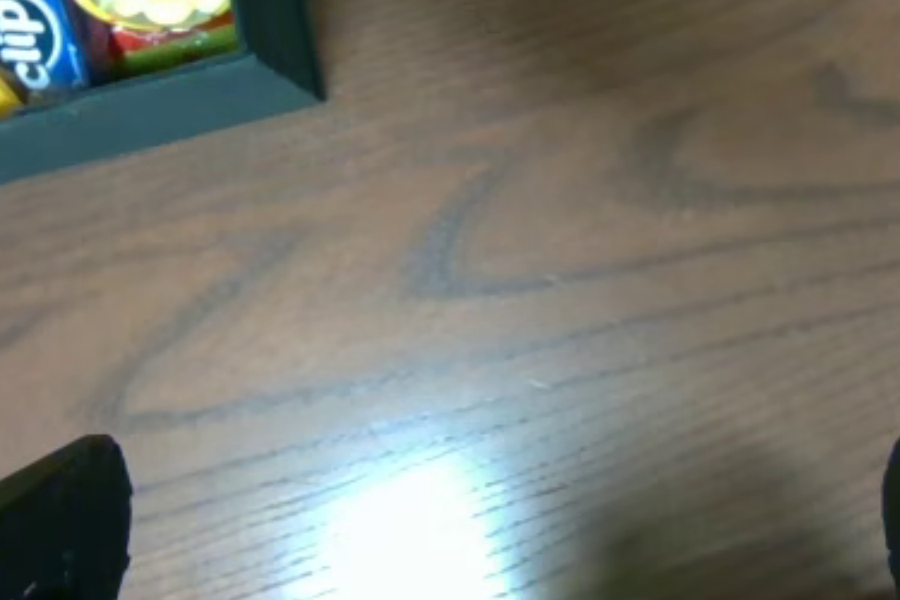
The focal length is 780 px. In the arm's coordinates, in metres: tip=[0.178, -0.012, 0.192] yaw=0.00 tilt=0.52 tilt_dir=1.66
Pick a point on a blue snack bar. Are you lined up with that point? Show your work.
Blue snack bar: at (32, 30)
Where the gripper would land: (524, 346)
Gap right in the picture ≈ -0.167 m
Gap up in the picture ≈ 0.109 m
Picture right, in the arm's axes = (cos(yaw), sin(yaw)) = (cos(0.00), sin(0.00)) = (1.000, 0.000)
Picture up, in the arm's axes = (-sin(yaw), cos(yaw)) = (0.000, 1.000)
Move = gap right * picture right + gap up * picture up = -0.167 * (1.000, 0.000) + 0.109 * (0.000, 1.000) = (-0.167, 0.109) m
Goal = tip + move = (0.178, -0.012) + (-0.167, 0.109) = (0.011, 0.097) m
Length of the move = sqrt((-0.167)^2 + 0.109^2) = 0.199 m
Lined up (within 0.02 m)? 0.199 >= 0.02, so no
